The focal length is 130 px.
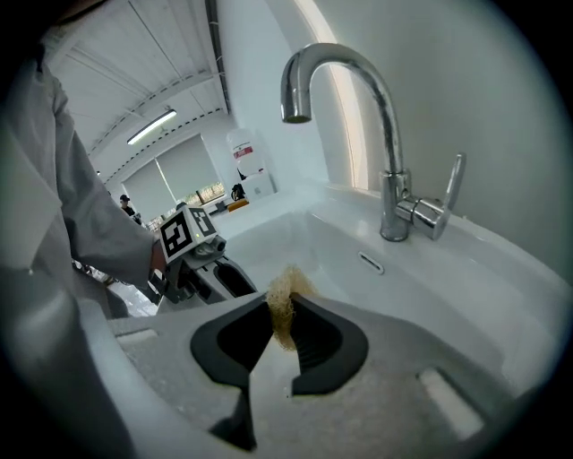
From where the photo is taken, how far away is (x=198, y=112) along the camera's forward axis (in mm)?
2658

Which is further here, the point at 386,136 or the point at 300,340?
the point at 386,136

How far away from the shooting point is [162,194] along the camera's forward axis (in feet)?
11.72

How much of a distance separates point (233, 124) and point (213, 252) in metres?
4.48

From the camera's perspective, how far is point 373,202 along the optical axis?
25.6 cm

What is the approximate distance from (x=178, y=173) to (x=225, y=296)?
4.96 meters

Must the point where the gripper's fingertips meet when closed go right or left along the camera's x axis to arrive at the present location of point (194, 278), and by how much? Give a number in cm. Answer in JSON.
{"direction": "left", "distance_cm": 12.2}

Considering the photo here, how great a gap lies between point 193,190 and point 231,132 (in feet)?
11.75

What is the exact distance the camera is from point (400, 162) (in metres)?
0.13

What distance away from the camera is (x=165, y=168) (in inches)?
131.32

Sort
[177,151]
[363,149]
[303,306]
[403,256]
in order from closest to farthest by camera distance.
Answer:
[303,306], [403,256], [363,149], [177,151]

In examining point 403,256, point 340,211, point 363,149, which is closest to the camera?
point 403,256

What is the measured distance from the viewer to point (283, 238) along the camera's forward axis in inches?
17.62

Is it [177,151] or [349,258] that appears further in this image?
[177,151]

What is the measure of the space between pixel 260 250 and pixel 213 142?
14.249 feet

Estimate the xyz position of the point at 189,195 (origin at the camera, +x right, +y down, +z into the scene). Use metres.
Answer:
(-3.053, -0.973, 3.830)

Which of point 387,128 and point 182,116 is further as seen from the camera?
point 182,116

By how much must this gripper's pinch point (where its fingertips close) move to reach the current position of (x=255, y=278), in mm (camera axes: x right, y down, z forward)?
(-77, 104, 281)

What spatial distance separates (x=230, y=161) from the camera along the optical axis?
360.9 cm

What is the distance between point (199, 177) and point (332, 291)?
4.66 m

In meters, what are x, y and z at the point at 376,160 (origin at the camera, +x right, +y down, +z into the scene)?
(0.284, -0.202, 0.344)

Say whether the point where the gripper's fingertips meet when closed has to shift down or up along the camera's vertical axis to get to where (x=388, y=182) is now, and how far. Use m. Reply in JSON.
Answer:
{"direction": "up", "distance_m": 0.113}

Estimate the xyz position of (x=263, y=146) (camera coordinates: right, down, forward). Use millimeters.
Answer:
(-176, -699, 1090)

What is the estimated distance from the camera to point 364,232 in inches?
8.94

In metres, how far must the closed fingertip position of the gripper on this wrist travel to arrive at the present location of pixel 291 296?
0.02

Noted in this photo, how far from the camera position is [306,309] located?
7.6cm

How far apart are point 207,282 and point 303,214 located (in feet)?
1.04
